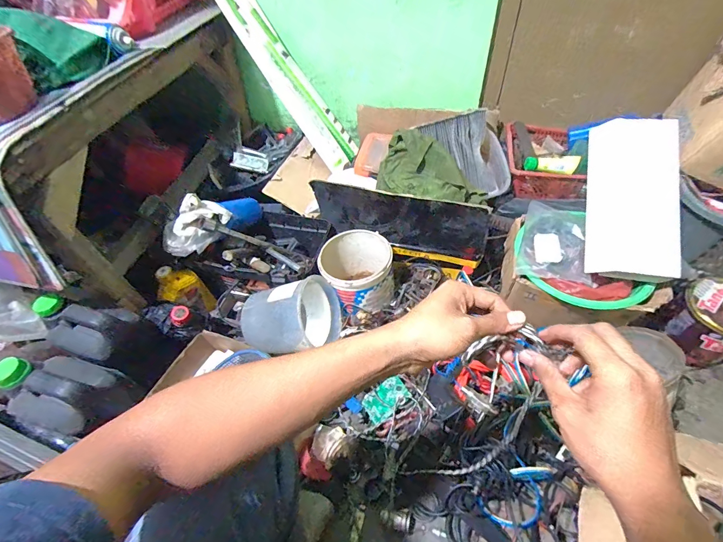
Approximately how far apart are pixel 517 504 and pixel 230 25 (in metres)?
1.278

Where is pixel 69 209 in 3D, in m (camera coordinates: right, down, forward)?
(-0.569, -0.121, 0.678)

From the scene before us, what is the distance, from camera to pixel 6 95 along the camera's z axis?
66.0cm

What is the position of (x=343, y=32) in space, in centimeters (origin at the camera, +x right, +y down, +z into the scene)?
(-4.8, -62.9, 91.8)

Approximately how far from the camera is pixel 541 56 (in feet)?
2.857

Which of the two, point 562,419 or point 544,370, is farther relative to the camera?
point 544,370

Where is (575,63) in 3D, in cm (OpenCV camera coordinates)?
(53.0, -51.3, 86.3)

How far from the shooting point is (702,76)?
750 mm

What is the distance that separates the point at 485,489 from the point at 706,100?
869mm

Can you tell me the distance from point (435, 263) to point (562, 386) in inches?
25.05

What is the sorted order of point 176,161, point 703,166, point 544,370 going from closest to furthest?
point 544,370, point 703,166, point 176,161

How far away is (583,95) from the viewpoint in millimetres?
901

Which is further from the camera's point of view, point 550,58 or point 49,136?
point 550,58

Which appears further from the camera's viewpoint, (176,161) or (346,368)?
(176,161)

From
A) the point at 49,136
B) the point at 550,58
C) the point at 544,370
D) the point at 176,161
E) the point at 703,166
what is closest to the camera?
the point at 544,370

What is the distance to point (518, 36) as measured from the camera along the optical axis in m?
0.848

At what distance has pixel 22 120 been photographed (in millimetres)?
576

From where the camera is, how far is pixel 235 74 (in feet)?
3.333

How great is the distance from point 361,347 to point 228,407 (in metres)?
0.125

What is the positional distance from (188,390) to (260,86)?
1025mm

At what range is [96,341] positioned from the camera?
0.701m

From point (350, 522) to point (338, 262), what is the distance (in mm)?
592

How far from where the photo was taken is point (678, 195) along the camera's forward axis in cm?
67.2
